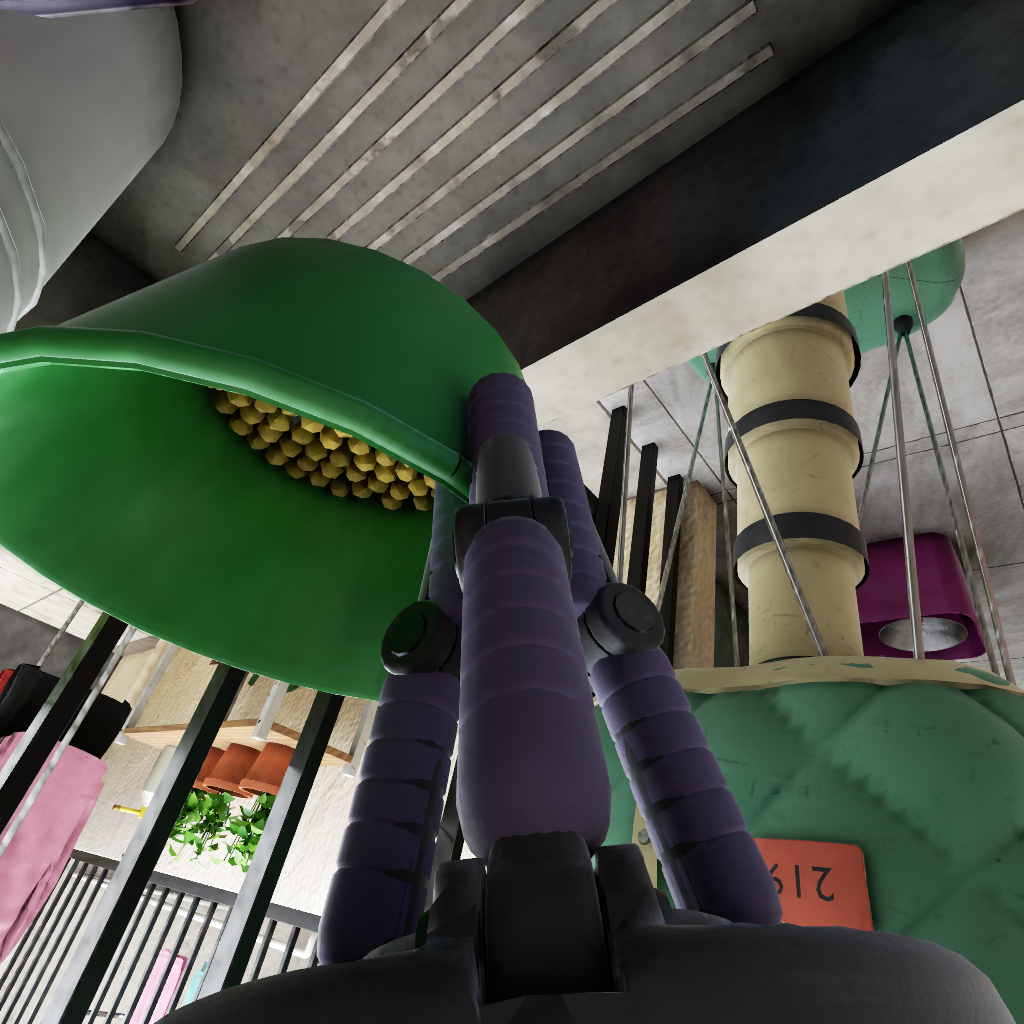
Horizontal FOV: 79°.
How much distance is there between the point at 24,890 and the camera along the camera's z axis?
7.132 ft

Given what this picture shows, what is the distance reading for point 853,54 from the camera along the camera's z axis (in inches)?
9.49

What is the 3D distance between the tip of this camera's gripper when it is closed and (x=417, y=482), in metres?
0.100

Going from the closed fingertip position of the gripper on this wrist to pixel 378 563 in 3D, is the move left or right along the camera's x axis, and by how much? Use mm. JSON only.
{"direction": "left", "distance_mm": 50}

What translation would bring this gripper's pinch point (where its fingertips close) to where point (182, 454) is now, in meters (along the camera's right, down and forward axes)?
(-0.110, -0.010, 0.078)

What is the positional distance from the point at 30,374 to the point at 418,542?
0.131 metres

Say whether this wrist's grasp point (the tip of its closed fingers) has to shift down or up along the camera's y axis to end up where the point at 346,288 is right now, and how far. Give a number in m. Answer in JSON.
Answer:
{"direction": "up", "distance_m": 0.040}

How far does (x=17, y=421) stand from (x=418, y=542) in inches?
4.99

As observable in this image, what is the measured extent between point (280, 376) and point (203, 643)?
15.6cm

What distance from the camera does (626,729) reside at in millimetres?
97

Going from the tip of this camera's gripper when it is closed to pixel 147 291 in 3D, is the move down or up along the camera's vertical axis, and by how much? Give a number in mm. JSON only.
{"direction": "up", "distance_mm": 37}

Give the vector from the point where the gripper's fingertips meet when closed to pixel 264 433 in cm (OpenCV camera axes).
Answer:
(-8.5, -1.8, 8.4)

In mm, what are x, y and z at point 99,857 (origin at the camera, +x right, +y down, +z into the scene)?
(-1824, 1528, 2751)

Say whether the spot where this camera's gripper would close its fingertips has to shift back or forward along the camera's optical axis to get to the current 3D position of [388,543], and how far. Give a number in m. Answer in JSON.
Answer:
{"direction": "forward", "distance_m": 0.110}

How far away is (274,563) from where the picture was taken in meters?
0.233

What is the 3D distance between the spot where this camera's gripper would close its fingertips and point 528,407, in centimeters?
1.6

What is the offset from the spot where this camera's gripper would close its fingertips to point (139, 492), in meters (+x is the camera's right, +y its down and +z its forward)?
(-0.119, 0.003, 0.068)

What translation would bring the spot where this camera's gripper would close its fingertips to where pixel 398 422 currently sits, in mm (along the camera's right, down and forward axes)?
(-18, -5, -28)

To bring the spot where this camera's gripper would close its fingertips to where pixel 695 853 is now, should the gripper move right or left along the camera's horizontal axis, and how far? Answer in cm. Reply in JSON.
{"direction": "right", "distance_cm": 2.6}

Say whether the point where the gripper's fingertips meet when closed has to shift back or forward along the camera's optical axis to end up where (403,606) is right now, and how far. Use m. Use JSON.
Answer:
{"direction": "forward", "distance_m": 0.101}
